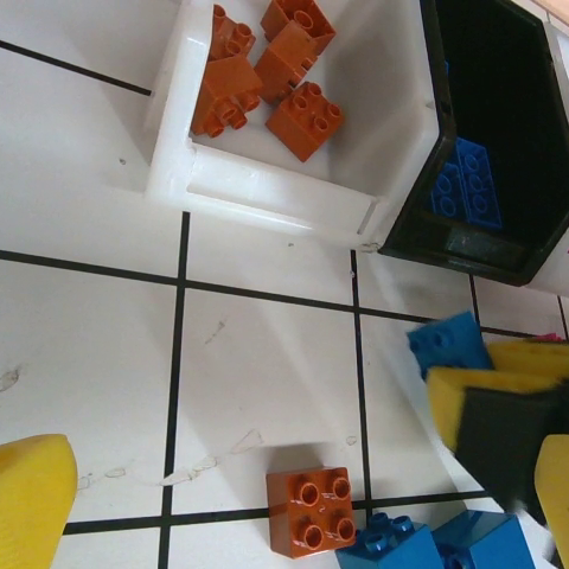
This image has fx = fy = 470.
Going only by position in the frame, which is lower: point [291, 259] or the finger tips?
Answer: the finger tips
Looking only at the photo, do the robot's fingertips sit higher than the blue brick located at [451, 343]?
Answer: no
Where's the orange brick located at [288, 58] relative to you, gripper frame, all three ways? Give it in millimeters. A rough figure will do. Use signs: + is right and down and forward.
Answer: [-8, -71, 213]
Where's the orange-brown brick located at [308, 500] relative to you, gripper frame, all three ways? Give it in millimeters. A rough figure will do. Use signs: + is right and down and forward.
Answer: [3, 94, 66]
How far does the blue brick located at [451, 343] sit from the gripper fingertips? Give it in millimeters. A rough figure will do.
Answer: 159
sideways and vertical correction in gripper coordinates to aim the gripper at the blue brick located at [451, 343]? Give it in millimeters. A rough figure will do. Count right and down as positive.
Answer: [74, 57]
